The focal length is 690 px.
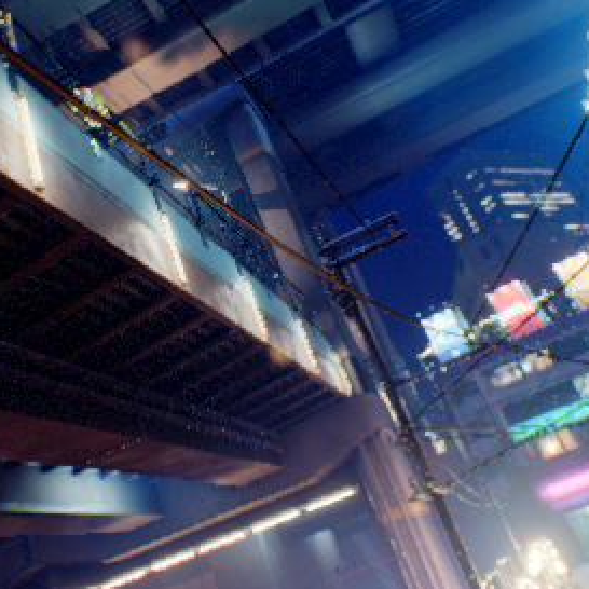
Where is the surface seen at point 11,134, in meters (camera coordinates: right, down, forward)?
(-4.26, -2.40, 9.73)

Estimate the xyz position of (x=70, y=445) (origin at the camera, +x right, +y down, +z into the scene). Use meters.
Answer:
(-5.37, 3.49, 16.19)

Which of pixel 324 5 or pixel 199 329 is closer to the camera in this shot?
pixel 199 329

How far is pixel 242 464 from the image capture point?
83.0ft

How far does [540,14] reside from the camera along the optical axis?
116 feet

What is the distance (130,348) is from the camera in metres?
16.4

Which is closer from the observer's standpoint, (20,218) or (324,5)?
(20,218)

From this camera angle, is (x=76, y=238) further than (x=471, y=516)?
No

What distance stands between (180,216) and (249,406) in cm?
1004

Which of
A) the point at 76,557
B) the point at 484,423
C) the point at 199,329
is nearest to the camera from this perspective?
the point at 199,329

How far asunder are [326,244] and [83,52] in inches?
697

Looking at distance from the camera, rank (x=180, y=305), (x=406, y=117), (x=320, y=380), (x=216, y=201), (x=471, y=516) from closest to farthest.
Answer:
(x=216, y=201) → (x=180, y=305) → (x=320, y=380) → (x=406, y=117) → (x=471, y=516)

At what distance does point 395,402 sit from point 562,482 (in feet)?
153

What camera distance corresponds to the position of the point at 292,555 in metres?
41.5

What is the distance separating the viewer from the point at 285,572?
129 ft

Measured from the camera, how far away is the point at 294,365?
21942 millimetres

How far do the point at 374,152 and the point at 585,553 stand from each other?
114 feet

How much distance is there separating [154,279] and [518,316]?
5199 cm

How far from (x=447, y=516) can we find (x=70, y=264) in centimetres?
811

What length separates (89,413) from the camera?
1556cm

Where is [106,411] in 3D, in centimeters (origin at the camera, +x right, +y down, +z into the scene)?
(-454, 270, 1635)

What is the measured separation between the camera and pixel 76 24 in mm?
25109

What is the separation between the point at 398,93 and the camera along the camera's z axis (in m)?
37.1
